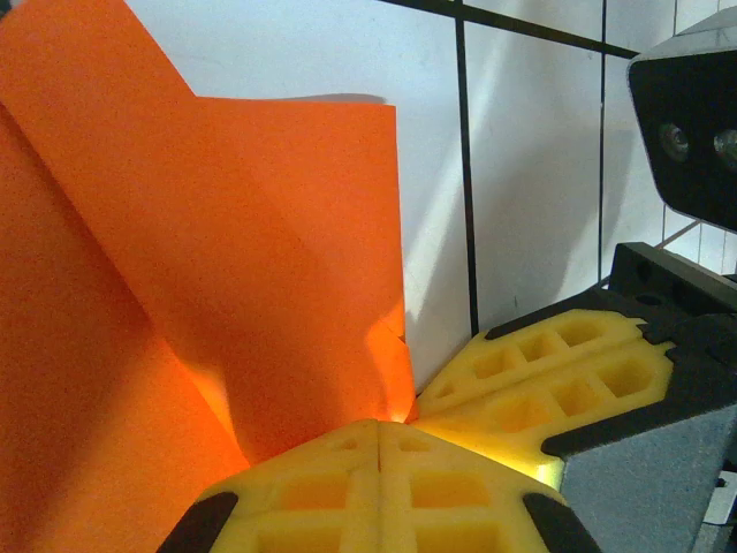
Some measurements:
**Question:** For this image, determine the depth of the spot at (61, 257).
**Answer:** ~2.4in

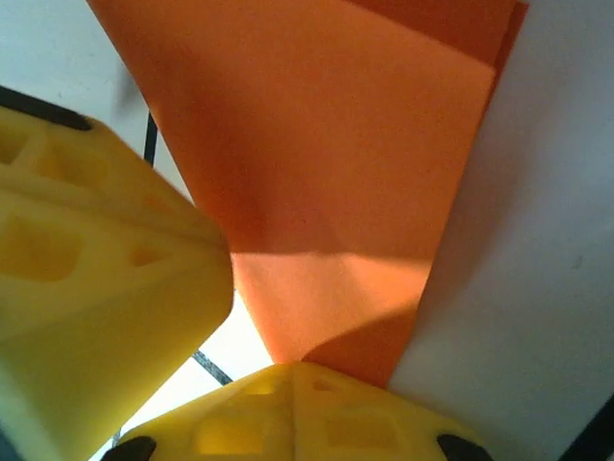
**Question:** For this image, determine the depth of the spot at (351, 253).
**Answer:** ~2.9in

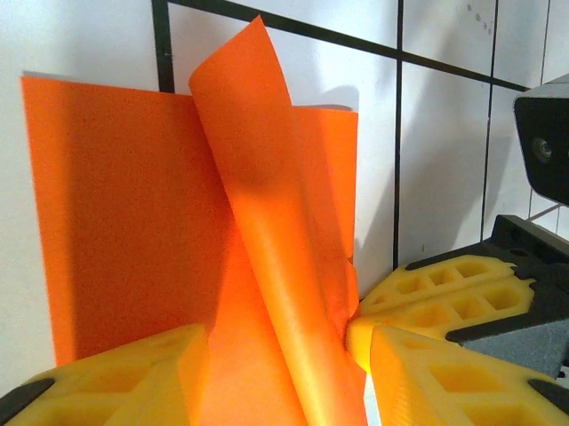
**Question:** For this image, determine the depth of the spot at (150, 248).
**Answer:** ~3.3in

